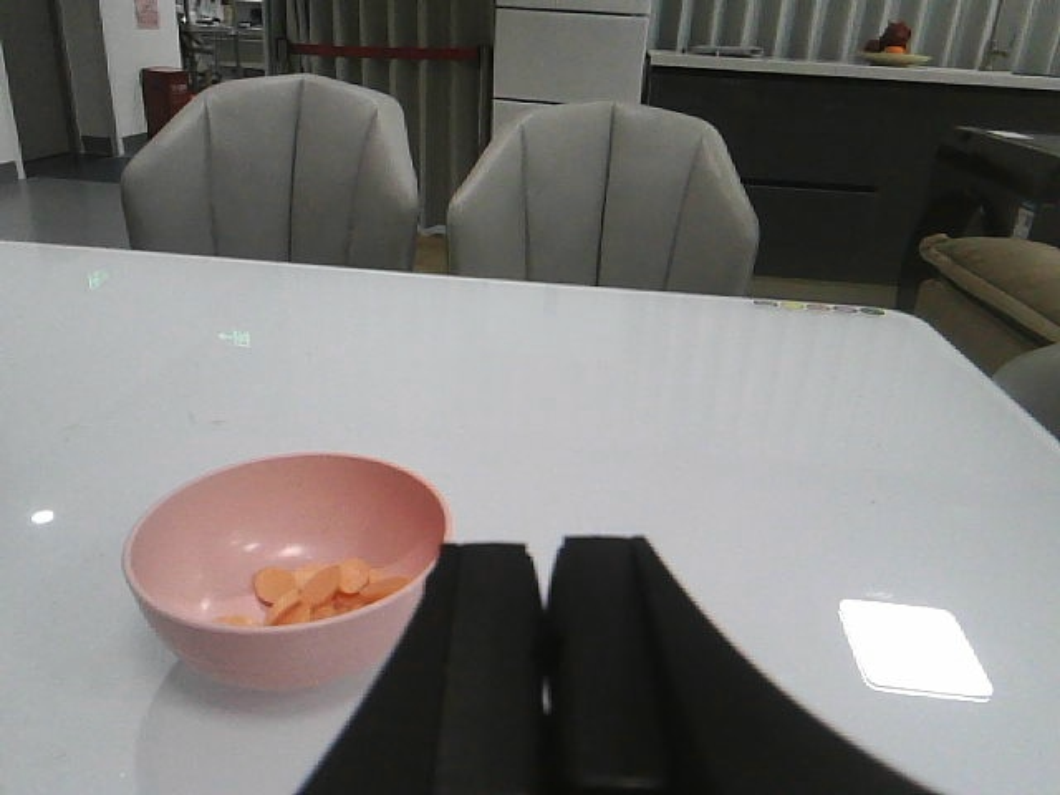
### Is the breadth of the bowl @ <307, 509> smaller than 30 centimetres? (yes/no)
Yes

